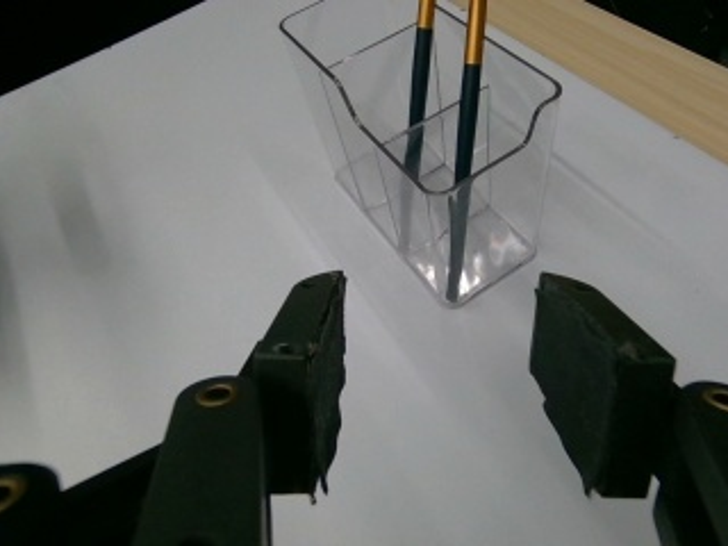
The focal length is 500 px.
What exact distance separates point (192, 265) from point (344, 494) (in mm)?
164

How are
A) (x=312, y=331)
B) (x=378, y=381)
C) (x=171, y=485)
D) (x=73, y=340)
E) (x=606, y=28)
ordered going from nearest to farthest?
(x=171, y=485)
(x=312, y=331)
(x=378, y=381)
(x=73, y=340)
(x=606, y=28)

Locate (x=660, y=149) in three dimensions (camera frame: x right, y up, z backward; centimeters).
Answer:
(17.7, 7.4, -28.4)

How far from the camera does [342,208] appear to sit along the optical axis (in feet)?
0.984

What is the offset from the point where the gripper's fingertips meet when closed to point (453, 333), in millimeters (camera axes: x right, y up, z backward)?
(29, -23, -129)

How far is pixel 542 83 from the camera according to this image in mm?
182

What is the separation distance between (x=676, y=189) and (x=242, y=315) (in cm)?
24.9

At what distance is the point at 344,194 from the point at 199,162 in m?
0.117

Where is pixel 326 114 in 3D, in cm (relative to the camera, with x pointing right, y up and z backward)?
(-1.8, 7.8, -24.4)

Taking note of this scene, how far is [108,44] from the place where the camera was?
51.6 centimetres

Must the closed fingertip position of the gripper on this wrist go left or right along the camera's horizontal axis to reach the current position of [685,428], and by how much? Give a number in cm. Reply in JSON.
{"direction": "right", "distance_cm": 2.7}

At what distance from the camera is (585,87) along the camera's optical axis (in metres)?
0.324

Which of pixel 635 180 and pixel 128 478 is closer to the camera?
pixel 128 478

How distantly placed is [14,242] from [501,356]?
32.7 cm

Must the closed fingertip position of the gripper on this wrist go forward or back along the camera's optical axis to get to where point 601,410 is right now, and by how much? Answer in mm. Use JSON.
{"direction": "back", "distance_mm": 40}

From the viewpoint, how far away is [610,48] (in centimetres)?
37.7

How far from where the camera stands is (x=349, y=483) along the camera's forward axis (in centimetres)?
21.3

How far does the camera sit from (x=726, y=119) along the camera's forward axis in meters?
0.319

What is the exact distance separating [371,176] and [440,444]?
0.125m

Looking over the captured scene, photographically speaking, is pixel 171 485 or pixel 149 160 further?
pixel 149 160

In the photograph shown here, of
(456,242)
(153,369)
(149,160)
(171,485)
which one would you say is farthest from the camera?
(149,160)

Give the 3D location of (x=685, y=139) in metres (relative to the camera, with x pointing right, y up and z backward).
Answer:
(0.214, 0.089, -0.315)

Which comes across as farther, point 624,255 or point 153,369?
point 153,369

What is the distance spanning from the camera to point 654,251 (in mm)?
244

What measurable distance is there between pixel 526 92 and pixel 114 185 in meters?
0.290

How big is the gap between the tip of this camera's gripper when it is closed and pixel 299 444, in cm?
4.9

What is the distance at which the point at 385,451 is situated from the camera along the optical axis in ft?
0.711
